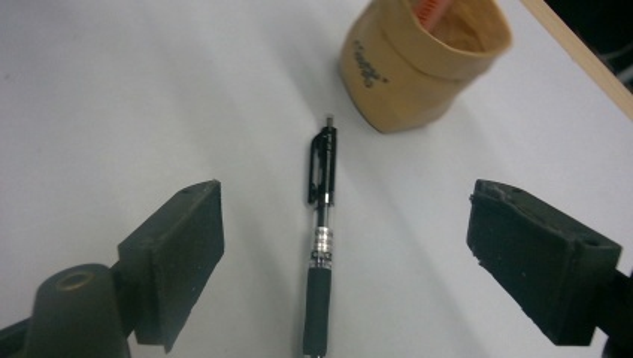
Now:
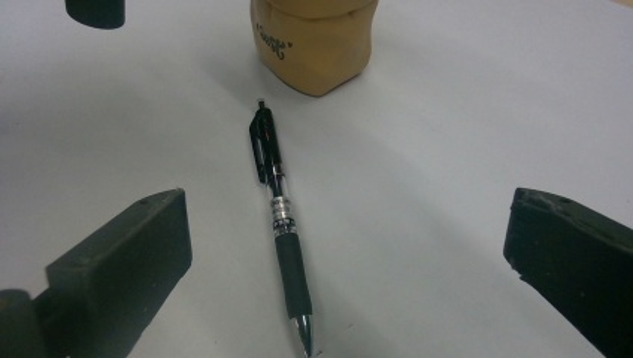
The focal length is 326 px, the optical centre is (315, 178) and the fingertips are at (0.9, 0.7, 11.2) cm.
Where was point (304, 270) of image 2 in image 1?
[329, 308]
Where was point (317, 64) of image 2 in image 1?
[398, 107]
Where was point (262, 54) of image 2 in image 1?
[344, 69]
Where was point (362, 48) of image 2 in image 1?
[441, 109]
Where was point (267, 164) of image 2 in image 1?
[321, 188]
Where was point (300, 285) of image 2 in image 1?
[323, 324]
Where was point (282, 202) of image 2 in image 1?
[326, 234]
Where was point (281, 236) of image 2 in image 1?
[316, 269]
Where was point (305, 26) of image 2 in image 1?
[410, 73]
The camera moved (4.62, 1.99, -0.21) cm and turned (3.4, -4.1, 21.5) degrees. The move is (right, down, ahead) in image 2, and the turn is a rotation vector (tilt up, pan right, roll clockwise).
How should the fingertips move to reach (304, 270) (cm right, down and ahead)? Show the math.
In image 1: (329, 308)
Lens distortion: small
Corrected for the turn = (329, 308) rotated by (-3.4, 4.1, -21.5) degrees = (405, 313)
Parallax in x = 405 - 304 = 101 px
Pixels from centre = 405 - 315 = 90 px
Depth = (focal length × move right - pixels from centre × move ahead) / parallax = (326 × 4.62 - 90 × (-0.21)) / 101 = (1506.12 - (-18.9)) / 101 = 1525.02 / 101 = 15.1 cm
Right of the camera = (x - centre x) × depth / focal length = (304 - 315) × 15.1 / 326 = -0.5 cm
Down from the camera = (y - centre y) × depth / focal length = (270 - 178) × 15.1 / 326 = 4.3 cm
From the fingertips = (right, down, depth) - fingertips = (-0.5, 4.3, 15.1) - (0.9, 0.7, 11.2) = (-1.4, 3.6, 3.9) cm
Would the fingertips close on that exact spot? no
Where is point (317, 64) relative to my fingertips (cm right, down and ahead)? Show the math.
In image 1: (398, 107)
Lens distortion: small
Corrected for the turn = (398, 107) rotated by (-3.4, 4.1, -21.5) degrees = (393, 96)
Parallax in x = 393 - 317 = 76 px
Pixels from centre = 393 - 315 = 78 px
Depth = (focal length × move right - pixels from centre × move ahead) / parallax = (326 × 4.62 - 78 × (-0.21)) / 76 = (1506.12 - (-16.38)) / 76 = 1522.5 / 76 = 20.0 cm
Right of the camera = (x - centre x) × depth / focal length = (317 - 315) × 20.0 / 326 = 0.1 cm
Down from the camera = (y - centre y) × depth / focal length = (64 - 178) × 20.0 / 326 = -7.0 cm
From the fingertips = (right, down, depth) - fingertips = (0.1, -7.0, 20.0) - (0.9, 0.7, 11.2) = (-0.8, -7.7, 8.8) cm
Would the fingertips close on that exact spot? no
